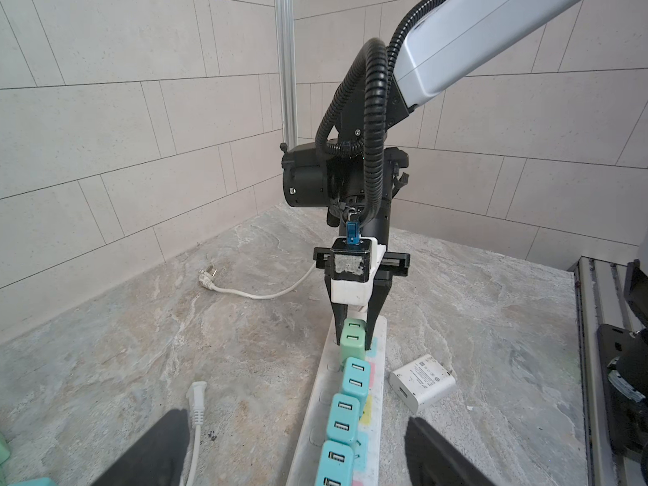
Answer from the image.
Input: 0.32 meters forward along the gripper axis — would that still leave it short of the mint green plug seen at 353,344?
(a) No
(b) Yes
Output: (a)
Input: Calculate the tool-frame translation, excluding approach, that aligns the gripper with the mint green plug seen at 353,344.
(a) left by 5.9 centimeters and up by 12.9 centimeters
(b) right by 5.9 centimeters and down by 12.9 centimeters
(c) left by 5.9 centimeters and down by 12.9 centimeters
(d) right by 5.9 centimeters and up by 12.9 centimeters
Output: (b)
